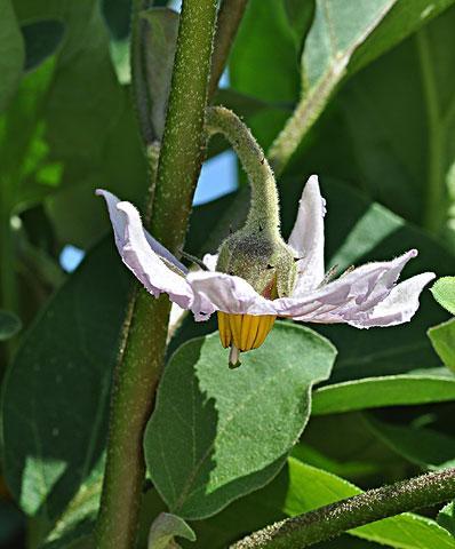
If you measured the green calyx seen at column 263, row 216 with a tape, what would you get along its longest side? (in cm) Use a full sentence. At its longest, the green calyx seen at column 263, row 216 measures roughly 2.7 cm.
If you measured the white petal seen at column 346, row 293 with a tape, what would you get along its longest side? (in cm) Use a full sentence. At its longest, the white petal seen at column 346, row 293 measures roughly 2.0 cm.
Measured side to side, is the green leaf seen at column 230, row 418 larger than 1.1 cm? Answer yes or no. Yes.
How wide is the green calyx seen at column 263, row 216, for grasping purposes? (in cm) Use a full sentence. The real width of the green calyx seen at column 263, row 216 is roughly 0.9 cm.
